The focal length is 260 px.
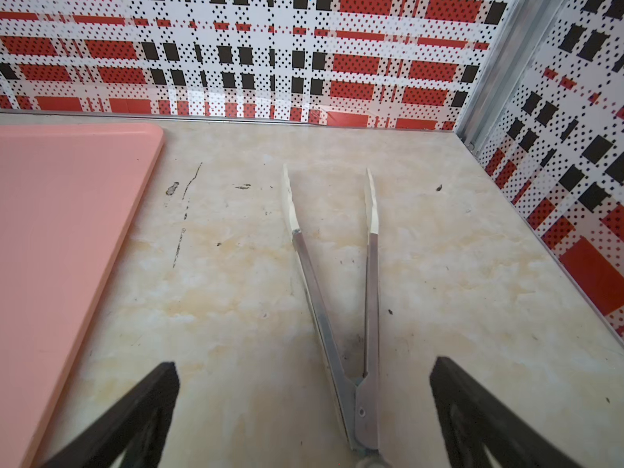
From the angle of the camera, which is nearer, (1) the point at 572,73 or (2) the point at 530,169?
(1) the point at 572,73

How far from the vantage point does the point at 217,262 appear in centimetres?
22.0

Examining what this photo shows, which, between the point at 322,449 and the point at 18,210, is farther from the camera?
the point at 18,210

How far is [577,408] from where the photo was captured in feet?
0.57

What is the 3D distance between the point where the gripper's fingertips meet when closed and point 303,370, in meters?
0.08

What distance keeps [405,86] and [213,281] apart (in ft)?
1.25

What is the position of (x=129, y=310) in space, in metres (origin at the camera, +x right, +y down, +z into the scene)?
(-0.133, 0.052, 0.187)

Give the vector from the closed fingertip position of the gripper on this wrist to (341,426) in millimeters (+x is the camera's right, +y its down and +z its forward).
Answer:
(22, 55, 60)

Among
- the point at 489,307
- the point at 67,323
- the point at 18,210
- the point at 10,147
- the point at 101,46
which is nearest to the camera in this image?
the point at 67,323

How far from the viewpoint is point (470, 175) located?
333 mm

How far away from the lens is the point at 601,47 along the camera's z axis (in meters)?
0.27

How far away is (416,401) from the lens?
0.09 m

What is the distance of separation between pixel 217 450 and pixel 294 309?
89mm

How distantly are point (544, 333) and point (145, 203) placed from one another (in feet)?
1.17

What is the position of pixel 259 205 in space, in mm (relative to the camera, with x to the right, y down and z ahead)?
(-54, -28, 269)

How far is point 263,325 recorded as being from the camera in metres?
0.19

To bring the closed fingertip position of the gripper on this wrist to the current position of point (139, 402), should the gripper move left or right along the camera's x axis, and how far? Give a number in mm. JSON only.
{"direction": "left", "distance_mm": 44}

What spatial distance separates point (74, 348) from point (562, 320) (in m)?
0.35

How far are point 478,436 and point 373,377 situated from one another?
10.3 centimetres

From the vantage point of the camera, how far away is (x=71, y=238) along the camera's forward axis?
0.719 ft

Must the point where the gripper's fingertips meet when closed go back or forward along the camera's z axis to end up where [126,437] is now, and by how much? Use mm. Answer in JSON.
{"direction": "back", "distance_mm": 27}

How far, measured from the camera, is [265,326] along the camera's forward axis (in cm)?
18.8

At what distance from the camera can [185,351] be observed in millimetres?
173

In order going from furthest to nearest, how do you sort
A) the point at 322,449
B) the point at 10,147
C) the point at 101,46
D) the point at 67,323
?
1. the point at 101,46
2. the point at 10,147
3. the point at 67,323
4. the point at 322,449

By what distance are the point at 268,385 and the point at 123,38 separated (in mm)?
465

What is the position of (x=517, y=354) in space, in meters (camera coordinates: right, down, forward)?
(0.143, 0.079, 0.191)
